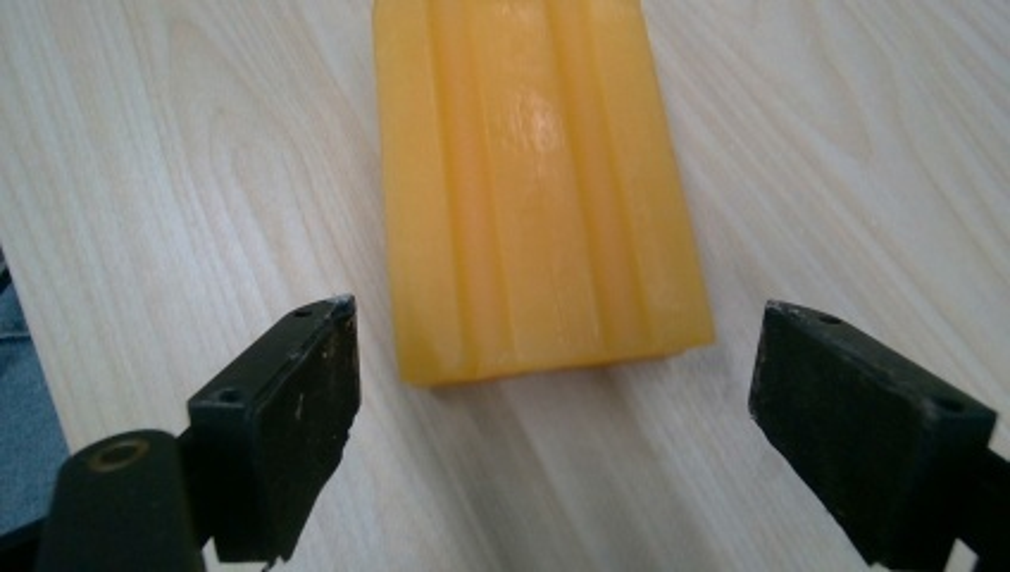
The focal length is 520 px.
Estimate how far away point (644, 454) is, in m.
0.138
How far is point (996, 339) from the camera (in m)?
0.144
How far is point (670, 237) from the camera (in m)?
0.123
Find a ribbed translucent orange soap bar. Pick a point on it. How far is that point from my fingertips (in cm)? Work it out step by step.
Where the fingertips would meet: pixel (545, 315), depth ≈ 11.2 cm
Ribbed translucent orange soap bar: pixel (544, 275), depth ≈ 12.0 cm
Ahead = object depth - fingertip depth = 12.0 - 11.2 = 0.8 cm
Right of the fingertips ≈ 0.0 cm
Down from the fingertips ≈ -0.9 cm
Distance = √(ahead² + right² + down²) = √(0.8² + 0.0² + (-0.9)²) = 1.2 cm
